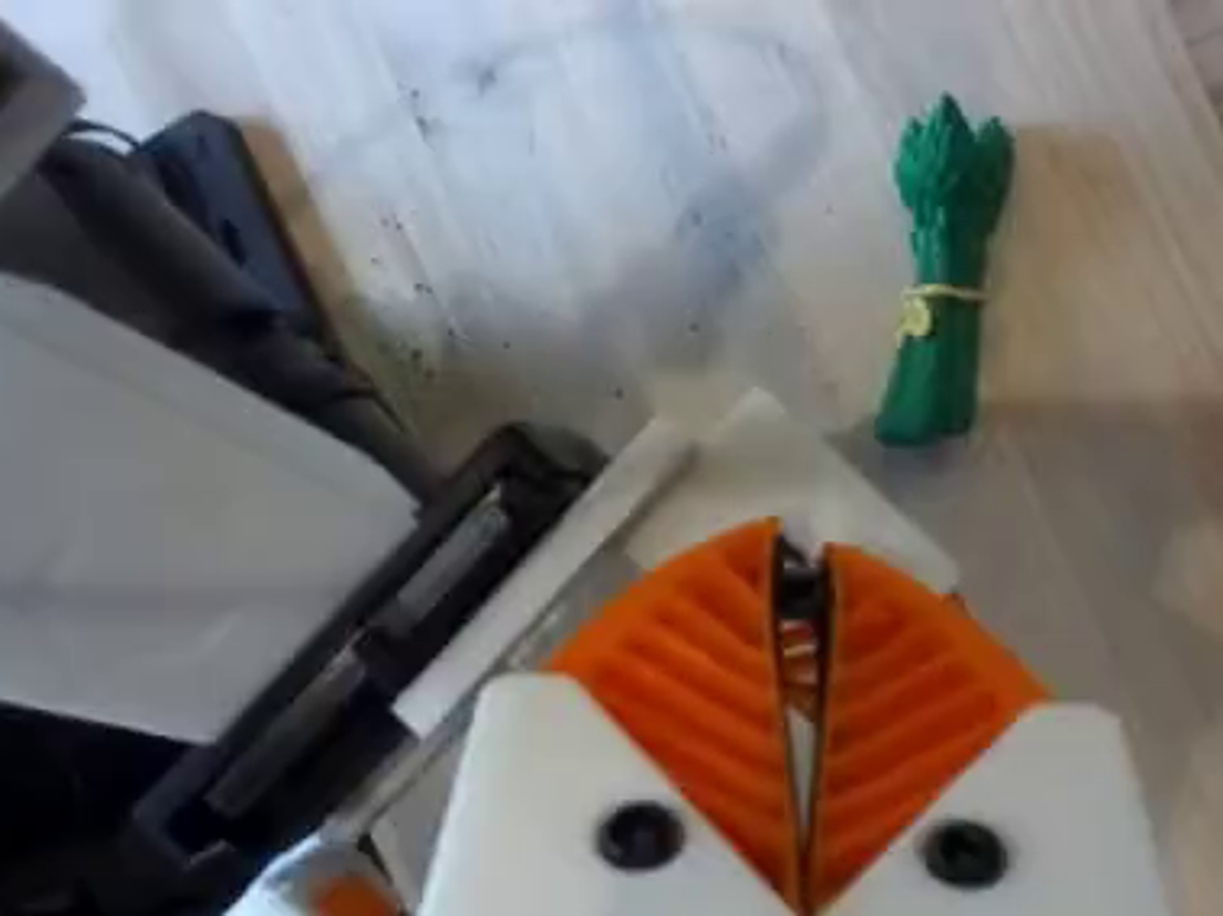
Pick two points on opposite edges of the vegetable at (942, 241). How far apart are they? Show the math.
True span ≈ 9.9 cm
Endpoints: (913, 445), (961, 110)
Span in the image = √((961 - 913)² + (445 - 110)²) = 338 px
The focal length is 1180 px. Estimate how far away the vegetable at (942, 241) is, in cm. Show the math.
Depth = focal length · true span / span in the image = 1180 · 9.9 / 338 = 34.6 cm
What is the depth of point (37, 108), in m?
0.132
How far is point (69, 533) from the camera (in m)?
0.171
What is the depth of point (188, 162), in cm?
40.3
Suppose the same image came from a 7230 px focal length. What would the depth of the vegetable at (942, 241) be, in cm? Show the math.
Depth = focal length · true span / span in the image = 7230 · 9.9 / 338 = 211.8 cm
